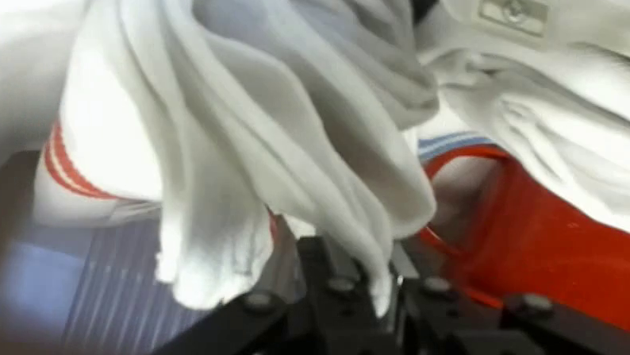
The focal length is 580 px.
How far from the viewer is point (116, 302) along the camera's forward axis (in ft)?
1.285

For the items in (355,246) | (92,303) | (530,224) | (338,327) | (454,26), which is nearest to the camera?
(338,327)

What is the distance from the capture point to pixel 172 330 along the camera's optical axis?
401mm

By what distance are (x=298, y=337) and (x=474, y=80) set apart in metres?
0.113

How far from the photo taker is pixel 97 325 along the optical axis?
0.386 m

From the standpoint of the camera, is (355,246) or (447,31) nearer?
(355,246)

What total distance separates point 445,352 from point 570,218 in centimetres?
17.1

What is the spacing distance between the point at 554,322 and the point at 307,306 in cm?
4.9

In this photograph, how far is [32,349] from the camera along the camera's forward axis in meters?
0.369

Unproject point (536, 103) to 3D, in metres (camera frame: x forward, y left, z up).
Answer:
(0.188, -0.067, 0.022)

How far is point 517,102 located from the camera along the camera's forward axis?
19.0 cm

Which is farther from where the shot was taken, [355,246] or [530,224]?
[530,224]

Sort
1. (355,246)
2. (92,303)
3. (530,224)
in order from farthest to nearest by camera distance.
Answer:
1. (92,303)
2. (530,224)
3. (355,246)

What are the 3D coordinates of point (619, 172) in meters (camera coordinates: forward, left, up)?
(0.197, -0.095, 0.001)

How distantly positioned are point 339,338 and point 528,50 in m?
0.110

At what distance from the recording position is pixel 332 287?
0.429ft

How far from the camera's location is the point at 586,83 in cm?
17.8

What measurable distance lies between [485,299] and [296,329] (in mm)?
155

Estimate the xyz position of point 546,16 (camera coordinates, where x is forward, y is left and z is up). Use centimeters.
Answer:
(16.0, -5.9, 4.1)

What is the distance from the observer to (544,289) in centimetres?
25.7

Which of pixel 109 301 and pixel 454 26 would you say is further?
pixel 109 301

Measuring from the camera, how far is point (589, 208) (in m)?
0.201

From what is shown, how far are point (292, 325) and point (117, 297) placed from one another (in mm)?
305
